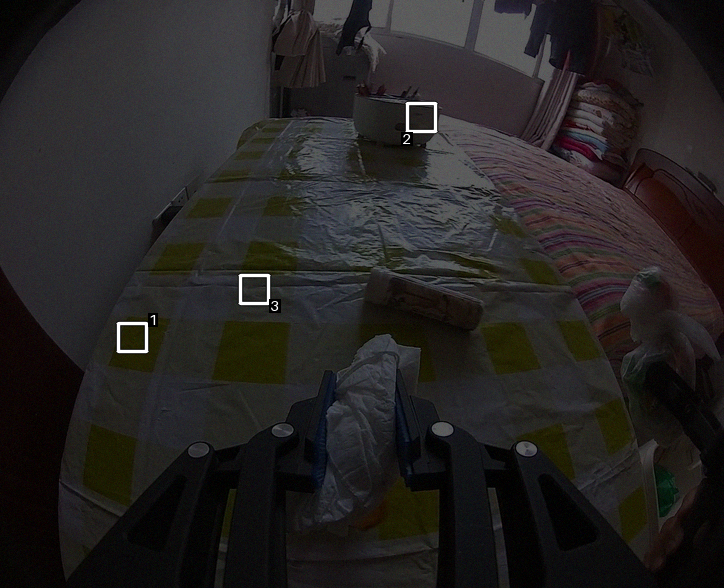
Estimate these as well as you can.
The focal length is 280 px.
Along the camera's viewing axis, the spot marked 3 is 9.6 in out.
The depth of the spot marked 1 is 7.4 in.
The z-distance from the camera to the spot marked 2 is 20.8 in.
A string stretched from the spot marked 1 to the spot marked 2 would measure 26.7 in.
